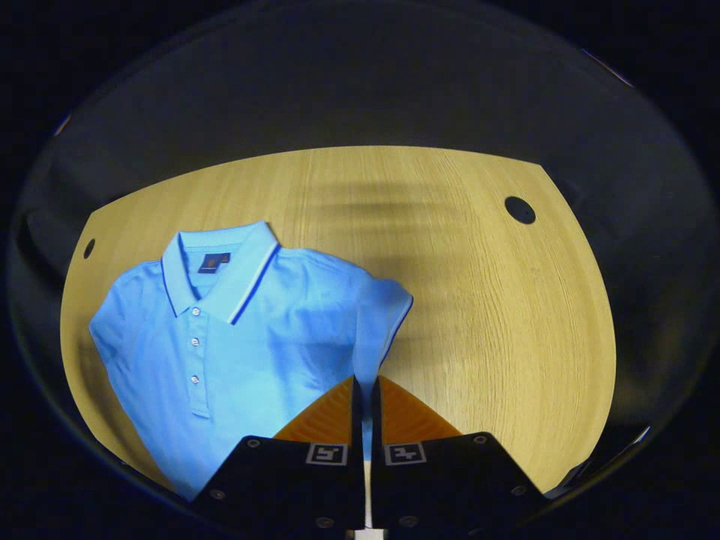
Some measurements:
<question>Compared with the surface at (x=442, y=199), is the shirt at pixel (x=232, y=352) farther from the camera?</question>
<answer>no</answer>
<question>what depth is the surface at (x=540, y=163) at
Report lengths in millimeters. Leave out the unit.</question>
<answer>343</answer>
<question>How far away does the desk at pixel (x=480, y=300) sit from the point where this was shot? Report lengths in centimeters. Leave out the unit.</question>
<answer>23.6</answer>
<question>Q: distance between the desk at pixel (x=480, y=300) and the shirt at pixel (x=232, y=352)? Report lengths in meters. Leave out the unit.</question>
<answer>0.269</answer>
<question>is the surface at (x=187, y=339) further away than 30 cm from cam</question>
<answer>no</answer>
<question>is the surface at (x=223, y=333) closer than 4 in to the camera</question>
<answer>no</answer>
